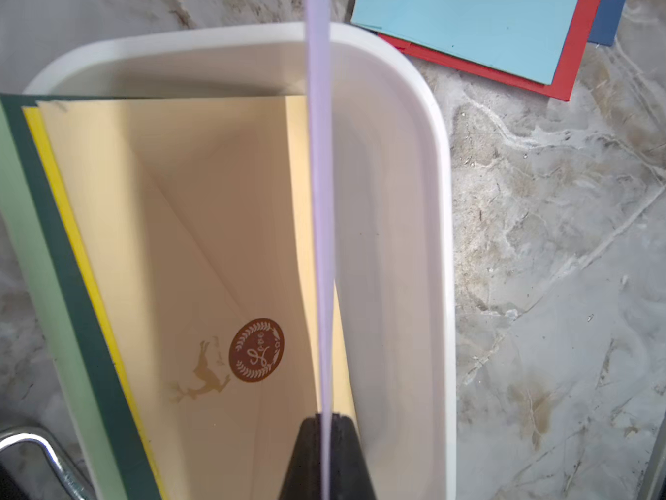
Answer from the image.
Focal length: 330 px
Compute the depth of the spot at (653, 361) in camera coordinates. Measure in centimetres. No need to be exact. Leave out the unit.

24

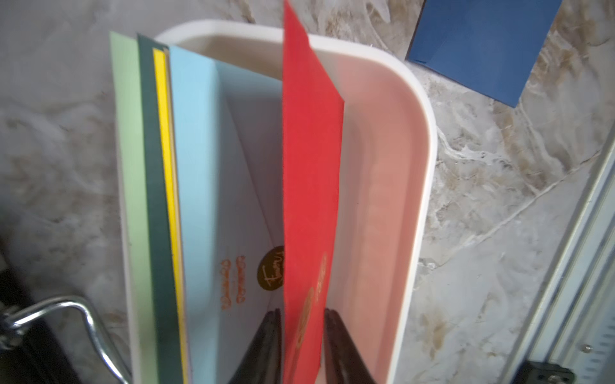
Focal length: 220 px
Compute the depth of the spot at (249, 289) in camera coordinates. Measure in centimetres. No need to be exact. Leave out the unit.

13

